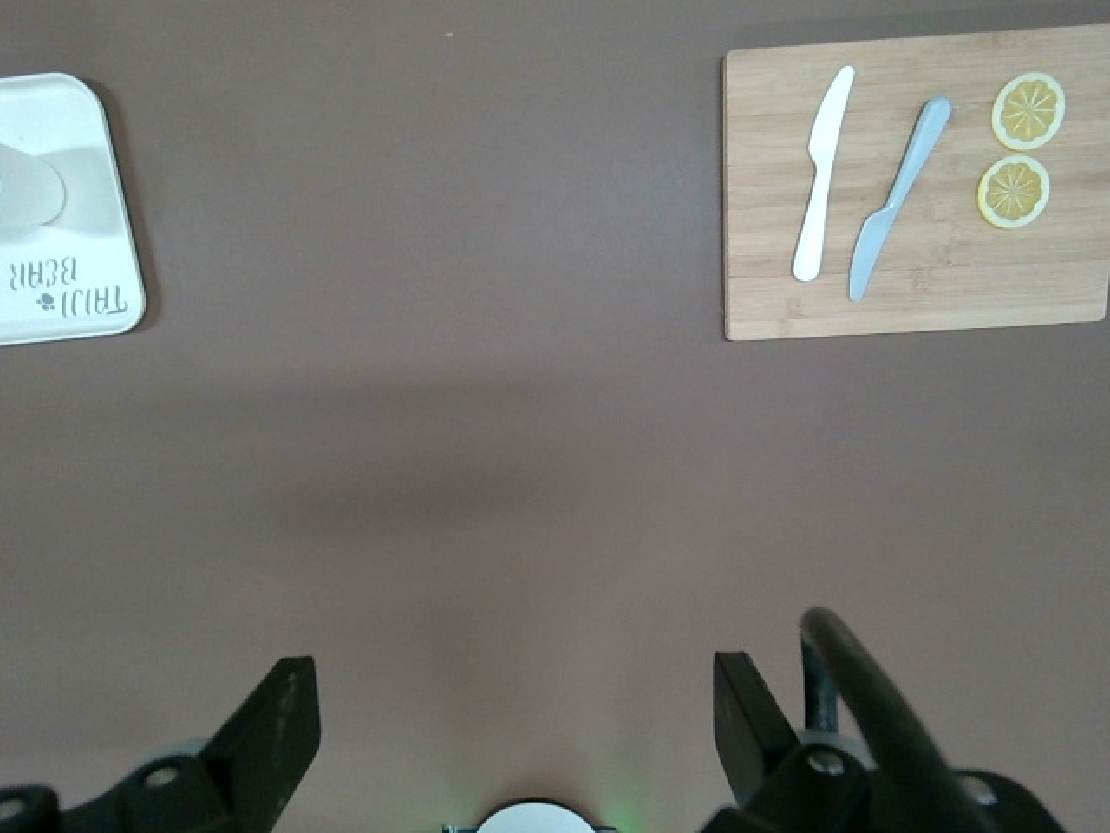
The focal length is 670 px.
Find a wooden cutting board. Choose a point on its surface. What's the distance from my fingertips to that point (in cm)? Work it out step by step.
Where the fingertips would meet: pixel (515, 663), depth ≈ 16.4 cm
Wooden cutting board: pixel (949, 269), depth ≈ 58.0 cm
Ahead = object depth - fingertip depth = 58.0 - 16.4 = 41.6 cm
Right of the fingertips ≈ 35.1 cm
Down from the fingertips ≈ -19.0 cm
Distance = sqrt(ahead^2 + right^2 + down^2) = sqrt(41.6^2 + 35.1^2 + (-19.0)^2) = 57.7 cm
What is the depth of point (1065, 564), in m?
0.642
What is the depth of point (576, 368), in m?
0.615
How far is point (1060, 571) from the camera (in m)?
0.643
